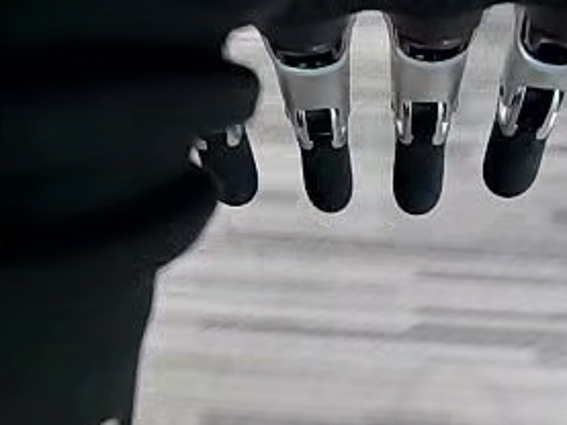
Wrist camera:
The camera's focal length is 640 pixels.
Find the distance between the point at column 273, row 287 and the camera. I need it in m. 0.748 metres.
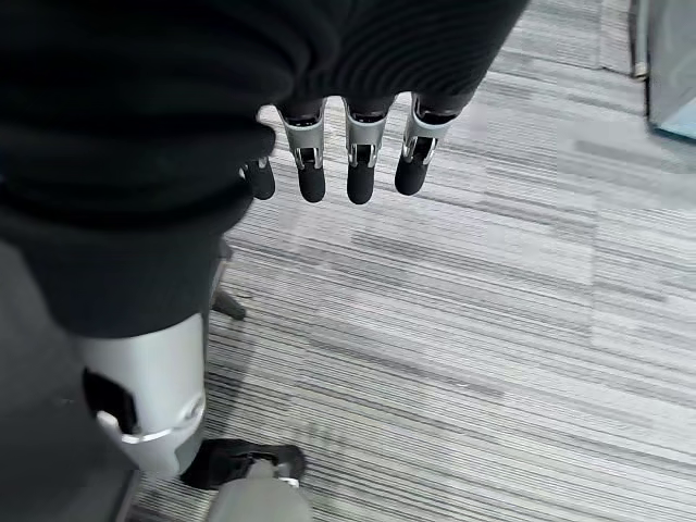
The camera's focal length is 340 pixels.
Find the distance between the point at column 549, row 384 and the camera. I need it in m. 0.579 metres.
